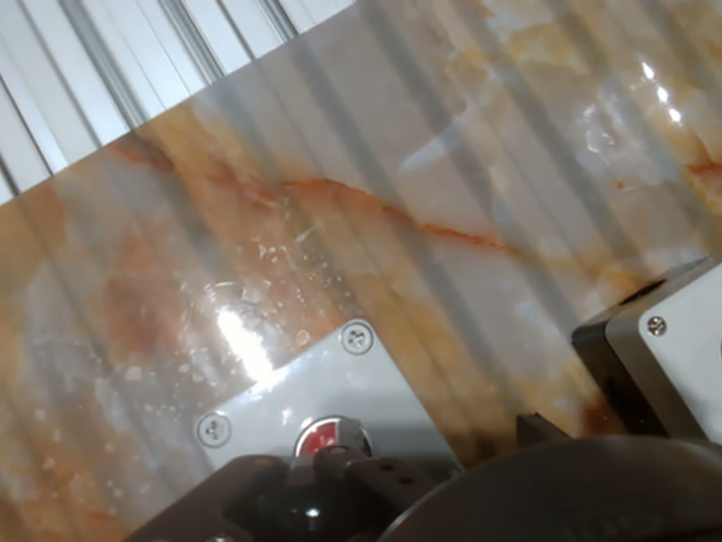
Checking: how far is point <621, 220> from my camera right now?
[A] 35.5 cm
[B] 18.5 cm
A
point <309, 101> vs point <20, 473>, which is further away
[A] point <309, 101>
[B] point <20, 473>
A
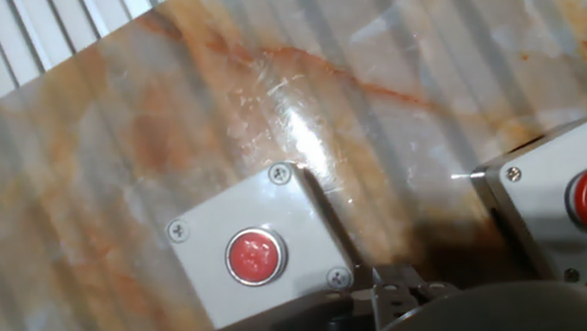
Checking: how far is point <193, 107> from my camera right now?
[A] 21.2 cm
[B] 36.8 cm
B
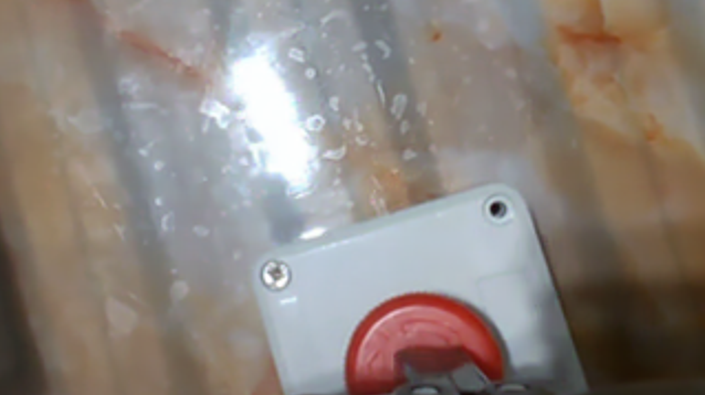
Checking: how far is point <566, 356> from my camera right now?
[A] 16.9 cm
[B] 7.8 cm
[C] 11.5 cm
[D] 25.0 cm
D
